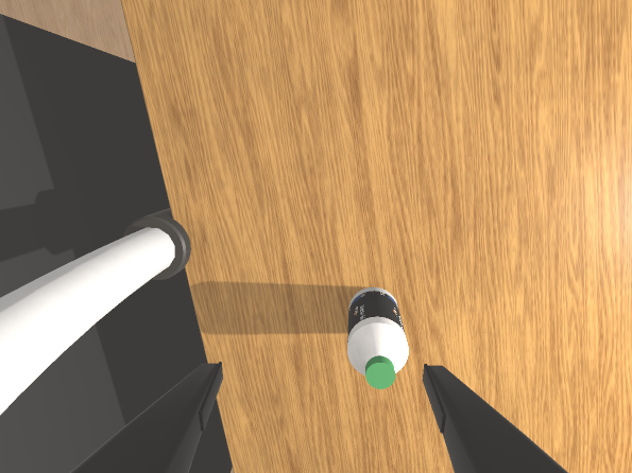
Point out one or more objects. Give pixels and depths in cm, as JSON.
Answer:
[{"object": "bottle", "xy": [376, 336], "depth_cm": 44.4}]

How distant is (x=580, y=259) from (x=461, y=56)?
0.30 meters

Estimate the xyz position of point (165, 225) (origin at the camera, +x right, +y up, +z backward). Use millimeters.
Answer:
(-201, 15, -556)

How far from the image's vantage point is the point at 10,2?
1.36 meters

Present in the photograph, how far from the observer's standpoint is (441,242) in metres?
0.55

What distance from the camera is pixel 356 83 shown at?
51.4 cm

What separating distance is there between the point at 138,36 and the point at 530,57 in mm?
478

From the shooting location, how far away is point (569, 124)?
501mm

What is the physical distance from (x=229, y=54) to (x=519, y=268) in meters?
0.47

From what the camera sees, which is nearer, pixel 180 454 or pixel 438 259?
pixel 180 454

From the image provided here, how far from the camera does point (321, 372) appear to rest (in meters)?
0.61

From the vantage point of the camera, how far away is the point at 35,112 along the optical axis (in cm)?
70.1

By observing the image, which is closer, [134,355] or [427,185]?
[427,185]

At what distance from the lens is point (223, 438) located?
1.26 m

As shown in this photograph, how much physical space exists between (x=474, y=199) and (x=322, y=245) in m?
0.21

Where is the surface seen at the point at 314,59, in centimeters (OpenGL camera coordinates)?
(-0.1, 21.7, -51.3)

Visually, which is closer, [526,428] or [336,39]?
[336,39]

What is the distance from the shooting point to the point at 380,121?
0.52 m
